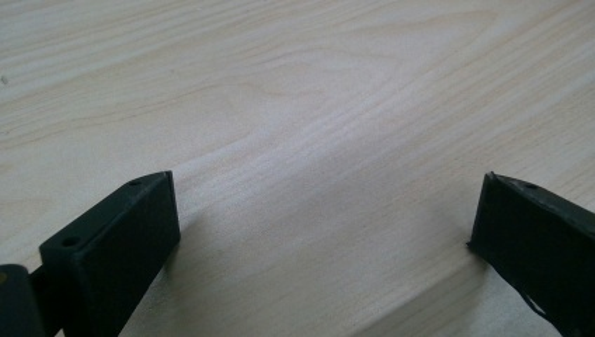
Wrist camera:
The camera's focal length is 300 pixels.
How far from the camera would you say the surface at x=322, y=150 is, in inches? around 4.4 in
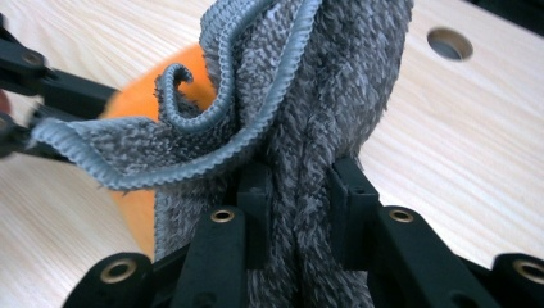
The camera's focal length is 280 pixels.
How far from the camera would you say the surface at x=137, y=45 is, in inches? around 10.1 in
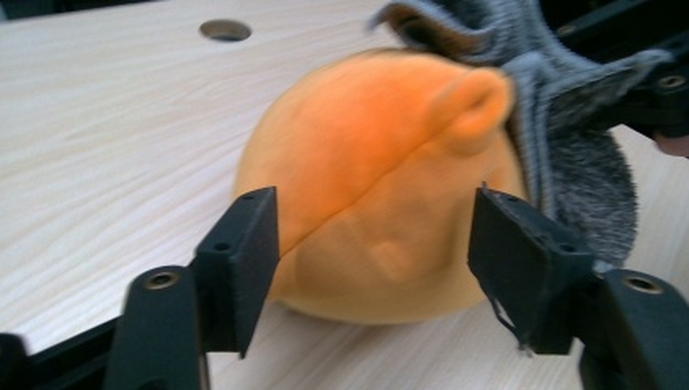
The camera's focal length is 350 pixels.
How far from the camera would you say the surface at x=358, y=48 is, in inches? around 14.8 in
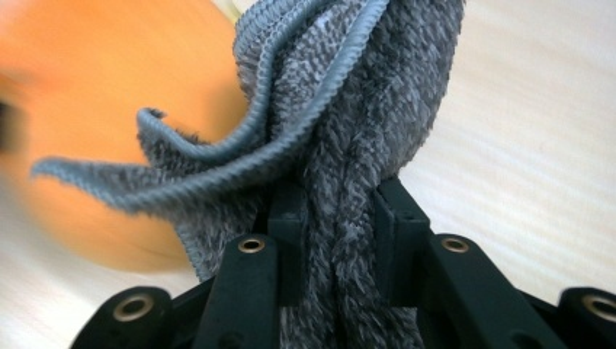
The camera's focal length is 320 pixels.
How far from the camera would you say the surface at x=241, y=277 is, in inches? around 2.4 in
